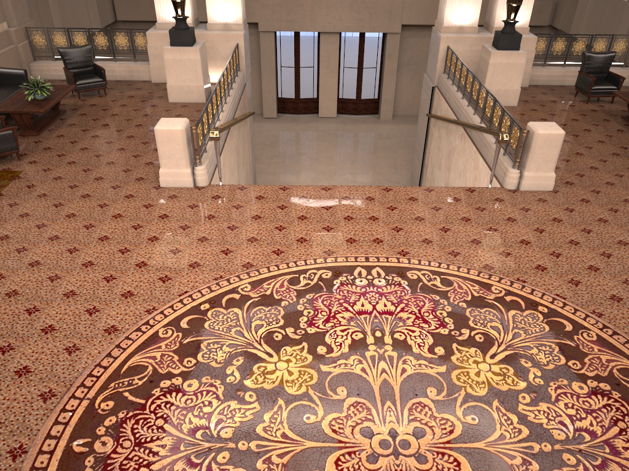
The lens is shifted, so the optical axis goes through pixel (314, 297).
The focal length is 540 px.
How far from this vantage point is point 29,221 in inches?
256

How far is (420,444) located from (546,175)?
4.87 meters

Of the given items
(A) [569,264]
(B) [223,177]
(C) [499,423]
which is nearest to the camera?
(C) [499,423]

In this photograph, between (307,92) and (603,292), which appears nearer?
(603,292)

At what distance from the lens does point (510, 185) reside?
7.34 meters

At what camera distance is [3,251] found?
5.96 m

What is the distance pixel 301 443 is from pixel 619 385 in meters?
2.66

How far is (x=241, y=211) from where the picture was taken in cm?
677

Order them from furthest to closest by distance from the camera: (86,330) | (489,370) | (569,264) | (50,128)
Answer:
(50,128), (569,264), (86,330), (489,370)

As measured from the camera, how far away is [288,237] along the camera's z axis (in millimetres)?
6281

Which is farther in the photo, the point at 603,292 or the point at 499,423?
the point at 603,292

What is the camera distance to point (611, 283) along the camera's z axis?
18.4ft

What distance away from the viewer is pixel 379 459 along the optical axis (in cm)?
382

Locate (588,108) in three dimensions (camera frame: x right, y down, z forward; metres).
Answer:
(5.21, -3.60, 10.28)

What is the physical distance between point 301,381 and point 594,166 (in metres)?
6.19

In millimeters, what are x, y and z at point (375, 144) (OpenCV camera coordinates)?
(1892, -4747, 16754)

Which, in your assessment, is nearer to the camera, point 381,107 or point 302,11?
point 302,11

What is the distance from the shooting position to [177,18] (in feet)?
31.6

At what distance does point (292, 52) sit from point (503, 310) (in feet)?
49.4

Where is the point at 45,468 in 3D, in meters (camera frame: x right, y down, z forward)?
(-1.86, 1.18, 3.74)

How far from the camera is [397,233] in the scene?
638cm

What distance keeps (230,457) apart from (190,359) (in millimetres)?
1108

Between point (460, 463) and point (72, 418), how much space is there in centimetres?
288
